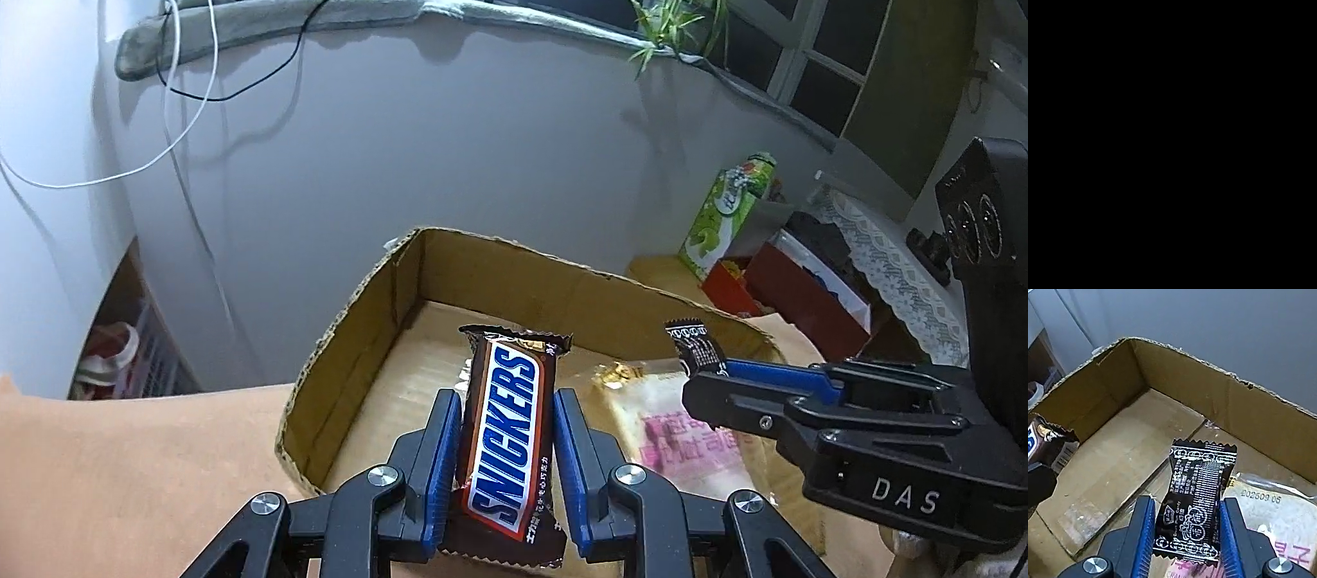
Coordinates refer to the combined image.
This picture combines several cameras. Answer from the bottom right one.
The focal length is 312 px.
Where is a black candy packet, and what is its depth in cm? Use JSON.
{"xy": [1199, 497], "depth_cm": 11.9}
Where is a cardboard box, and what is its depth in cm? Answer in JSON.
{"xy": [1282, 406], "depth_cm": 18.4}
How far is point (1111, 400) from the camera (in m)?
0.28
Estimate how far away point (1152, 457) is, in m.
0.25
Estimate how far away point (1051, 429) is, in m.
0.15
